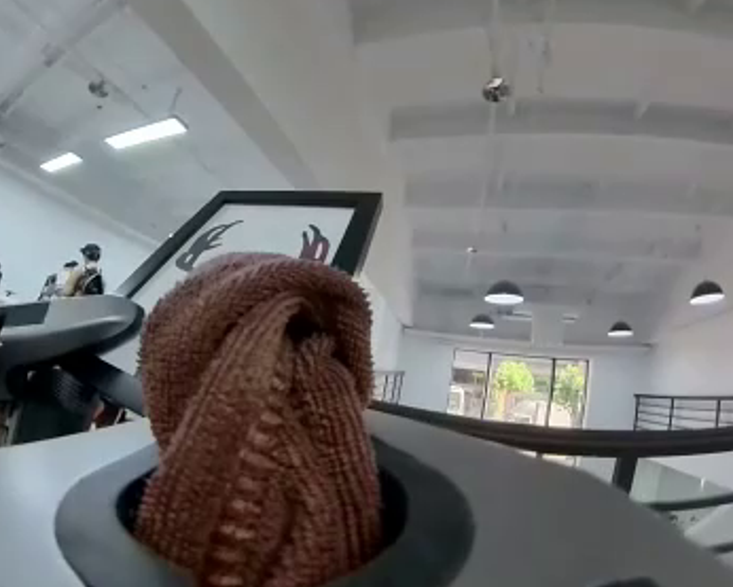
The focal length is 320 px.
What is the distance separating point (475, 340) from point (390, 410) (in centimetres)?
744.1

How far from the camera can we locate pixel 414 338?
8.429 meters

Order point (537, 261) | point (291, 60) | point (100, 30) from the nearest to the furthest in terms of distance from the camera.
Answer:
point (291, 60) < point (100, 30) < point (537, 261)

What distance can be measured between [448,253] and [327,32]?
197.51 inches

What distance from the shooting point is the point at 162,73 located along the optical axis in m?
2.602

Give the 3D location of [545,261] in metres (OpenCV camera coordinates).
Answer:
(3.511, -0.528, 6.253)

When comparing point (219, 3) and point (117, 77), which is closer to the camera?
point (219, 3)

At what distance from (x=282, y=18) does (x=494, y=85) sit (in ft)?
4.733

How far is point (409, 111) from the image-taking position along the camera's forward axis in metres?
3.360

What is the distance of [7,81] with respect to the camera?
1.997 m

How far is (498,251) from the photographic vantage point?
607.9 centimetres

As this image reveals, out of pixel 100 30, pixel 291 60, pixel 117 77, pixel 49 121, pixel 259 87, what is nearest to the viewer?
pixel 259 87

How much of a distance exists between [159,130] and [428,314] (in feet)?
22.437

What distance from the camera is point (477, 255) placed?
253.61 inches

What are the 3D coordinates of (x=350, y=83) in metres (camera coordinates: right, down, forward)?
(-0.052, -1.837, 2.508)

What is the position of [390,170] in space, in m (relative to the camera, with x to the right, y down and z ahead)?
(0.394, -1.698, 4.390)

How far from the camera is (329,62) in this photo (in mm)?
2015

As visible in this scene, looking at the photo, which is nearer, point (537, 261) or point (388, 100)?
point (388, 100)

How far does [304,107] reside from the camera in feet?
5.658

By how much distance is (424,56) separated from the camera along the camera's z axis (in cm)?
257.7

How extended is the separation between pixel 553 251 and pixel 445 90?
3.955 m

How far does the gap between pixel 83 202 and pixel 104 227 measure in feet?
2.697

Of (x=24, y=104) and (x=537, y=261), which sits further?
(x=537, y=261)
